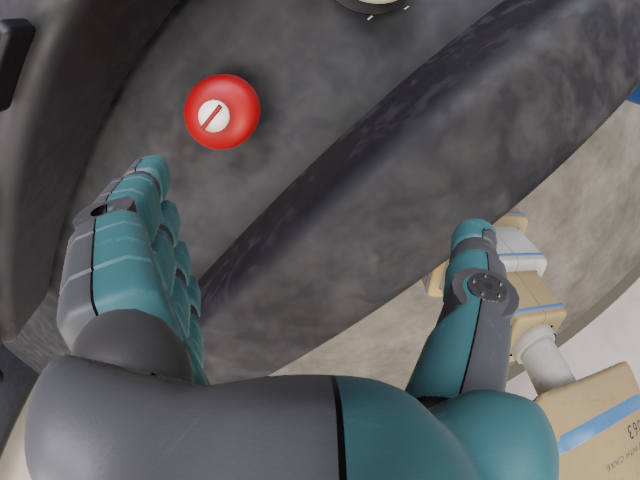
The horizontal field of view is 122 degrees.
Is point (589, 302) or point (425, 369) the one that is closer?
point (425, 369)

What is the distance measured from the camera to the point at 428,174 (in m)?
0.256

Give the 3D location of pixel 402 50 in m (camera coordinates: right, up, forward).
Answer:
(0.112, 0.258, 0.343)

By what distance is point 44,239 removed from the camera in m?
0.390

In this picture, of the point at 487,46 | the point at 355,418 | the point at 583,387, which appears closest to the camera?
the point at 355,418

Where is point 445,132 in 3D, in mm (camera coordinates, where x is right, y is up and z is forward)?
(109, 94, 236)

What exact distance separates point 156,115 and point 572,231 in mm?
2097

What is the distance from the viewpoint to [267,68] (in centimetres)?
35.8

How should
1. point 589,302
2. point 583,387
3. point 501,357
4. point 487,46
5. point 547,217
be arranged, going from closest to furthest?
point 501,357, point 487,46, point 583,387, point 547,217, point 589,302

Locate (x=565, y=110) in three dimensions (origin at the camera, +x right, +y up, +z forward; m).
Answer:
(0.247, 0.130, 0.213)

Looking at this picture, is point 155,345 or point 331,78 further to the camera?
point 331,78

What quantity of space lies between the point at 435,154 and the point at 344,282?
0.531 feet

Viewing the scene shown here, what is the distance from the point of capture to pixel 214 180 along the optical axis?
445 millimetres

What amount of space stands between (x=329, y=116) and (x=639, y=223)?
264.3cm

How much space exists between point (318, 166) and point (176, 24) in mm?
294

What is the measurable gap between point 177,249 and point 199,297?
0.041 m

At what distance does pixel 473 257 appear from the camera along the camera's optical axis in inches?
5.15

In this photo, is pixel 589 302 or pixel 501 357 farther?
pixel 589 302

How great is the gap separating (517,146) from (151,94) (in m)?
0.476

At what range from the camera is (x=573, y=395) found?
356 millimetres

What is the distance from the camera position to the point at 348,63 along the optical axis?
356 mm

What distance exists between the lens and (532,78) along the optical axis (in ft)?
0.658

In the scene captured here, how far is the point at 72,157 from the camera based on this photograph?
0.334 m
